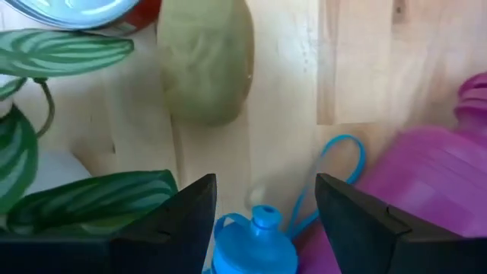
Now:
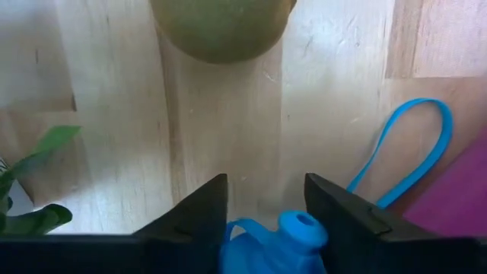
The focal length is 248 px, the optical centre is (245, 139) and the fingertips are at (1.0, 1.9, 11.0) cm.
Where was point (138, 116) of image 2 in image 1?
[156, 155]
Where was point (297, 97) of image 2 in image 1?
[261, 141]
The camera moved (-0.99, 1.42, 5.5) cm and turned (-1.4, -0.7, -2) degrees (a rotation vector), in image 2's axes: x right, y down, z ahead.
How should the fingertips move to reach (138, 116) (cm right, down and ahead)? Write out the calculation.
Match in image 1: (156, 155)
Lens distortion: small
Without the rotation = (156, 155) rotated by (1.4, 0.7, 2) degrees = (159, 146)
Shift in y = 146 − 116 = 30 px
Pixels from centre = 146 − 139 = 7 px
Depth = (focal length × move down − pixels from centre × move ahead) ÷ shift = (248 × 1.42 − 7 × 5.5) ÷ 30 = (352.16 − 38.5) ÷ 30 = 313.66 ÷ 30 = 10.5 cm
Right of the camera = (x − centre x) × depth ÷ focal length = (138 − 245) × 10.5 ÷ 248 = -4.5 cm
Down from the camera = (y − centre y) × depth ÷ focal length = (116 − 139) × 10.5 ÷ 248 = -1.0 cm
Offset = (right, down, depth) − fingertips = (-4.5, -1.0, 10.5) − (1.0, 1.9, 11.0) = (-5.5, -2.9, -0.5) cm
If I closed now, would that point be between the fingertips? no
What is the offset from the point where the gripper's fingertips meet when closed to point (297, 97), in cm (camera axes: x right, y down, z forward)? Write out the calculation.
Match in image 1: (261, 141)
Lens distortion: small
Without the rotation = (261, 141) rotated by (1.4, 0.7, 2) degrees = (264, 136)
Shift in y = 136 − 97 = 39 px
Pixels from centre = 136 − 139 = -3 px
Depth = (focal length × move down − pixels from centre × move ahead) ÷ shift = (248 × 1.42 − (-3) × 5.5) ÷ 39 = (352.16 − (-16.5)) ÷ 39 = 368.66 ÷ 39 = 9.5 cm
Right of the camera = (x − centre x) × depth ÷ focal length = (297 − 245) × 9.5 ÷ 248 = 2.0 cm
Down from the camera = (y − centre y) × depth ÷ focal length = (97 − 139) × 9.5 ÷ 248 = -1.6 cm
Offset = (right, down, depth) − fingertips = (2.0, -1.6, 9.5) − (1.0, 1.9, 11.0) = (1.0, -3.5, -1.5) cm
If I closed now, would that point be between the fingertips? no
